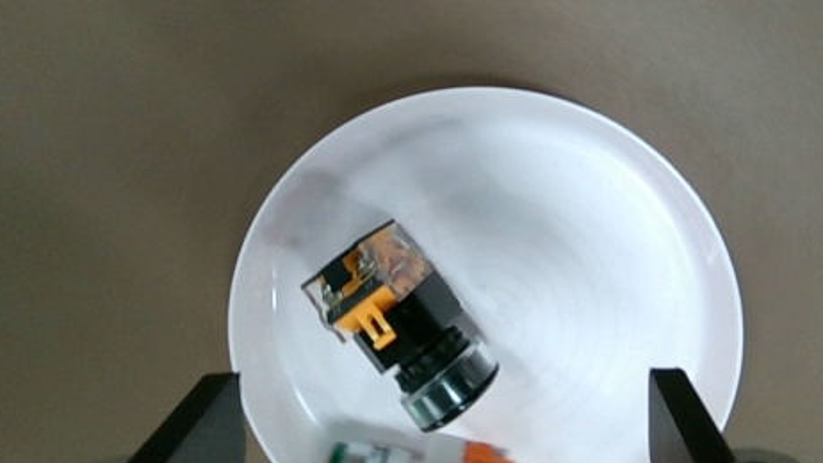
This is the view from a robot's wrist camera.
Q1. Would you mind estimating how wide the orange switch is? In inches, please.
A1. 1.5

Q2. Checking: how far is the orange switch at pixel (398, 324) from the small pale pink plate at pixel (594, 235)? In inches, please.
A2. 3.1

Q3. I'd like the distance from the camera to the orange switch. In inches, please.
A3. 8.9

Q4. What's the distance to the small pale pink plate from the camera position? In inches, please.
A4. 10.0

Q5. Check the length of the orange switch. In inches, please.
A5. 2.6

